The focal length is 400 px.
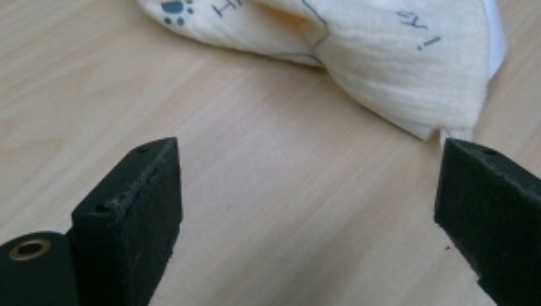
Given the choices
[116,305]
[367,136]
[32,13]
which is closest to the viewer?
[116,305]

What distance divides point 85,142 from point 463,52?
14.9cm

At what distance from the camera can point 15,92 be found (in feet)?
0.543

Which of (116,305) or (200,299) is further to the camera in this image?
(200,299)

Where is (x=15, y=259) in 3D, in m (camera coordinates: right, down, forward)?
(-0.041, 0.017, 0.064)

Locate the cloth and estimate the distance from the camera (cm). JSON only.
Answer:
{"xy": [327, 10], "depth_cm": 13.6}

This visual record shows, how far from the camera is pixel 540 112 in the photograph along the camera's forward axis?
0.165m

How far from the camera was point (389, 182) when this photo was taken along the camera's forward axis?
151mm

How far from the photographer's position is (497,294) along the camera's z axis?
79 mm

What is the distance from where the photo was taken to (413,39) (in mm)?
140

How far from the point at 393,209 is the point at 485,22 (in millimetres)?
80

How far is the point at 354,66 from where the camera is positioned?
0.467ft

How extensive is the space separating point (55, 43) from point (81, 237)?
14.2 centimetres

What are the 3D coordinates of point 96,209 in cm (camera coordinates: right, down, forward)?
(-2.9, 1.0, 6.8)

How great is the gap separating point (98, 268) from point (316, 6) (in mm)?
107

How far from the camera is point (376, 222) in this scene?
0.144 meters

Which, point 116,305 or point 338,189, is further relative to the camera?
point 338,189

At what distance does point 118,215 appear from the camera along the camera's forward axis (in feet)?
0.219

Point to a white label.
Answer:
(492, 21)
